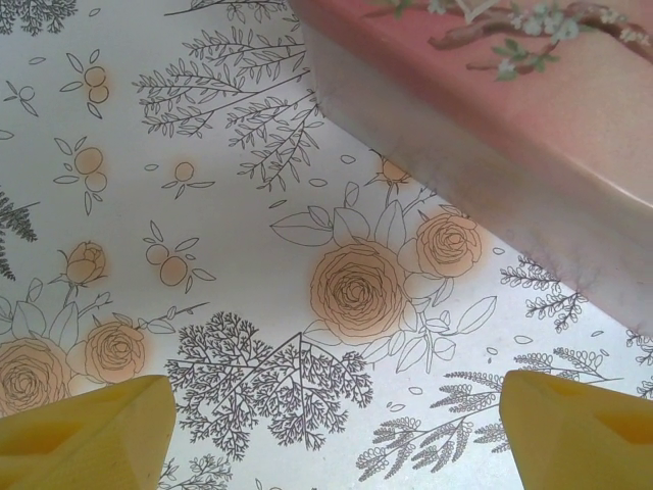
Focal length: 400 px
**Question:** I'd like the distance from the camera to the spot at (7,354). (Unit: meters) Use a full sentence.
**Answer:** The estimated depth of the spot at (7,354) from the camera is 0.170 meters.

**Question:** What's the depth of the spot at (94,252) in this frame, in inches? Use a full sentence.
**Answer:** Relative to the camera, the spot at (94,252) sits at a depth of 6.7 inches.

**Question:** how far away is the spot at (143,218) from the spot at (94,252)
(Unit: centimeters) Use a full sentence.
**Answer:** The distance from the spot at (94,252) to the spot at (143,218) is 2.6 centimeters.

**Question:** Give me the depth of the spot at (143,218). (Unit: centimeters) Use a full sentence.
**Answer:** The distance between the lens and the spot at (143,218) is 16.8 centimeters.

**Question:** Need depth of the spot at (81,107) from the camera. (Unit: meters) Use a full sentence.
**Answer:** Relative to the camera, the spot at (81,107) sits at a depth of 0.172 meters.

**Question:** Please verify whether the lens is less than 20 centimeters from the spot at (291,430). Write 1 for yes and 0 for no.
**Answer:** 1

